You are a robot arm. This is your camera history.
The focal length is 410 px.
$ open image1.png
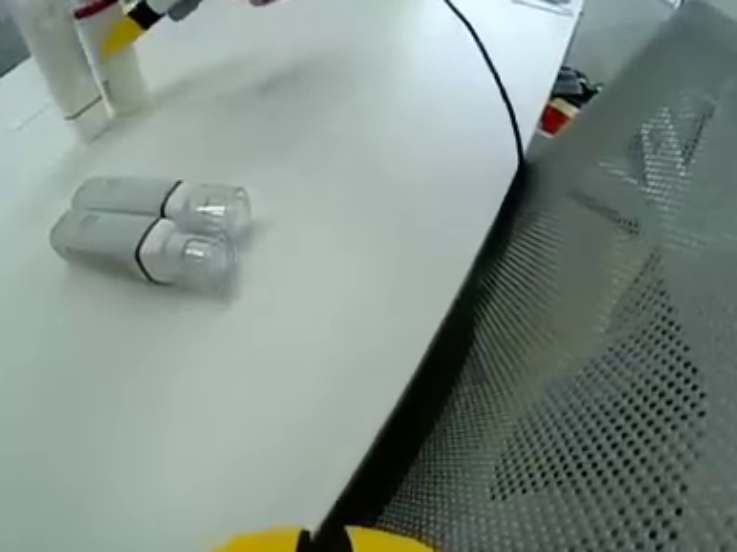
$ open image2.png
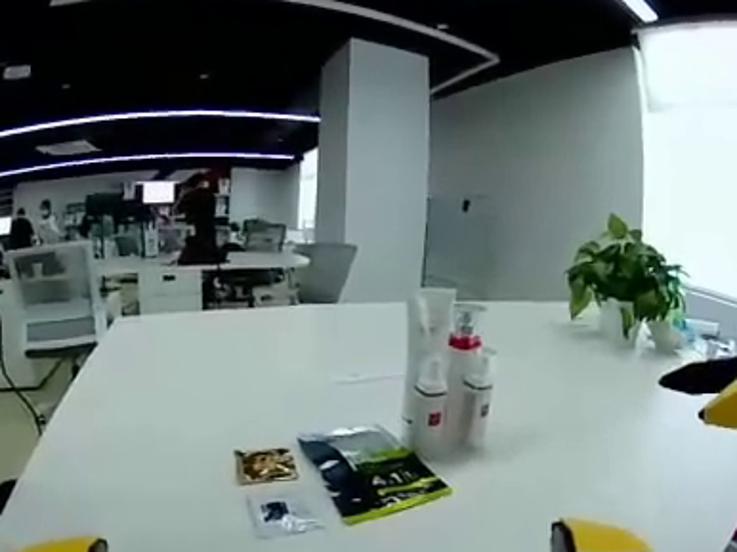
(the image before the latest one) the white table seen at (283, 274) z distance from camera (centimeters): 21
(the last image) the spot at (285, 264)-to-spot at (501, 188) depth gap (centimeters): 67
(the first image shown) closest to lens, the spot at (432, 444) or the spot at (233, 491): spot at (233, 491)
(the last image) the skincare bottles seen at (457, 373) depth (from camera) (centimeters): 44
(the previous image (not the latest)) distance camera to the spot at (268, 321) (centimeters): 19
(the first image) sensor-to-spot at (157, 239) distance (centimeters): 19
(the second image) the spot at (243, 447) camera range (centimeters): 41
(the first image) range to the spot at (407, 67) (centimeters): 38
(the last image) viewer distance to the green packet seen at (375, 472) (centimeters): 38
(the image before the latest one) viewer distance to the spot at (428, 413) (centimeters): 17
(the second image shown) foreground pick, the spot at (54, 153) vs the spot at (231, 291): spot at (231, 291)
